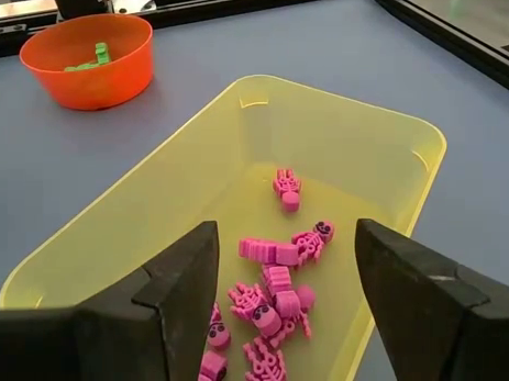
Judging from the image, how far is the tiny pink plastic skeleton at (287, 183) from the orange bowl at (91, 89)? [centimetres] ~19.6 cm
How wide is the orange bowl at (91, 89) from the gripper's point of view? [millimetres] ~113 mm
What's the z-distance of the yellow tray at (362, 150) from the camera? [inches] ~8.7 in
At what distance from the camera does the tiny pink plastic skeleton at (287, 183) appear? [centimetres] ~23.8 cm
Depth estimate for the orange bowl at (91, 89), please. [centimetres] ~30.9 cm
